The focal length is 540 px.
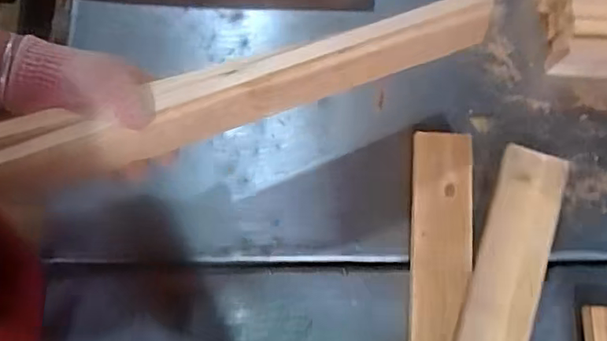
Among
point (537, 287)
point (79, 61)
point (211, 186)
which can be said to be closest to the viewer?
point (79, 61)

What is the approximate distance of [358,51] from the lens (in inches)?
19.35

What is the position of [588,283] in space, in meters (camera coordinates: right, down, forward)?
(0.301, 0.119, 0.599)

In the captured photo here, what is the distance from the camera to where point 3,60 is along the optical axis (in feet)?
1.448

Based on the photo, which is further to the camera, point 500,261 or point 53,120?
point 500,261

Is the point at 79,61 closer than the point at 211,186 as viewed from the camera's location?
Yes

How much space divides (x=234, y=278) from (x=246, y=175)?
4.59 inches

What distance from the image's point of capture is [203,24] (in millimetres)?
657

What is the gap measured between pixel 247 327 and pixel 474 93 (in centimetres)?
37.3

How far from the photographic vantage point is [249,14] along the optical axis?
65.6 cm

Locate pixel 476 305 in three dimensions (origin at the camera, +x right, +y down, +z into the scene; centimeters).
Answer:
(17.0, 13.3, 55.2)

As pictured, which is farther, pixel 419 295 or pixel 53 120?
pixel 419 295

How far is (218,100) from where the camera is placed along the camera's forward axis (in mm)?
475

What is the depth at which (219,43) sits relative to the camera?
0.659 m

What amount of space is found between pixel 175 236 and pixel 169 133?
0.152 metres

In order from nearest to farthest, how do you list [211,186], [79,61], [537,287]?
[79,61] → [537,287] → [211,186]

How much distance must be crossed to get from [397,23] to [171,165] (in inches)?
11.53

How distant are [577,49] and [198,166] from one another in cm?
44.1

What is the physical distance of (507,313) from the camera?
1.781 feet

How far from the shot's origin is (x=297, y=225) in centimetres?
59.9

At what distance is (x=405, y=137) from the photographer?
0.618m

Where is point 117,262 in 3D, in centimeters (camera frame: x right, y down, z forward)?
(-20.1, 9.9, 57.6)

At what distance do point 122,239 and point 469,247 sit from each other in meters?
0.369
